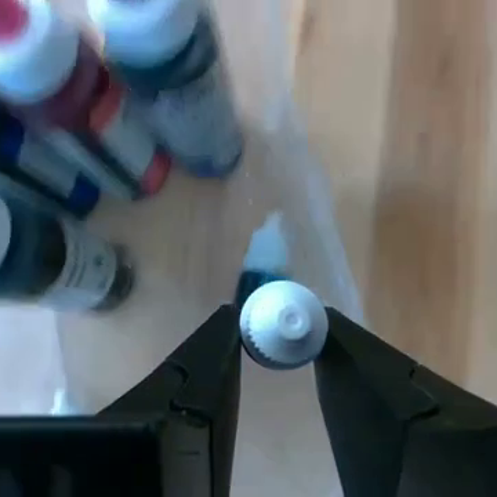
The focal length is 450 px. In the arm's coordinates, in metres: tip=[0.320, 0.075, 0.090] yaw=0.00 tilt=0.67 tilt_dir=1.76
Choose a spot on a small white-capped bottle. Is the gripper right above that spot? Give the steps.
Small white-capped bottle: at (282, 325)
Spot straight below the gripper: (285, 331)
Error right in the image ≈ 0.001 m
Error up in the image ≈ -0.002 m
Image right, in the arm's axes = (cos(yaw), sin(yaw)) = (cos(0.00), sin(0.00)) = (1.000, 0.000)
Image up, in the arm's axes = (-sin(yaw), cos(yaw)) = (0.000, 1.000)
Move = error right · image right + error up · image up = 0.001 · (1.000, 0.000) + (-0.002) · (0.000, 1.000) = (0.001, -0.002) m
Goal = tip + move = (0.320, 0.075) + (0.001, -0.002) = (0.321, 0.073) m
Distance to move = √(0.001² + (-0.002)²) = 0.002 m
Lined up (within 0.02 m)? 0.002 < 0.02, so yes
